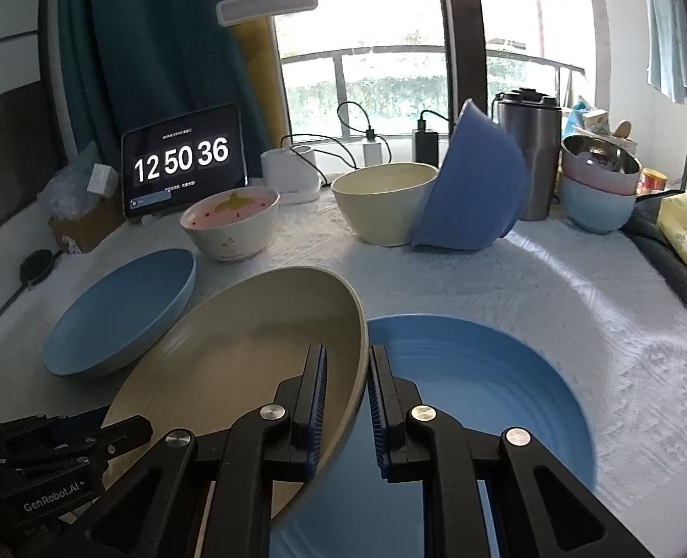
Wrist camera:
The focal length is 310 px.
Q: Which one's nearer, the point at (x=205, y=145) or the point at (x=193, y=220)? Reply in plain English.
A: Pretty sure it's the point at (x=193, y=220).
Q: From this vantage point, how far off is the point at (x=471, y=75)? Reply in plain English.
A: It's roughly 471 mm from the lens.
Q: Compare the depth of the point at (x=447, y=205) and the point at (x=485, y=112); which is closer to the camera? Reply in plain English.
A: The point at (x=447, y=205), by the look of it.
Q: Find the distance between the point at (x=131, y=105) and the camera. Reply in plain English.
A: It's 463 mm away.
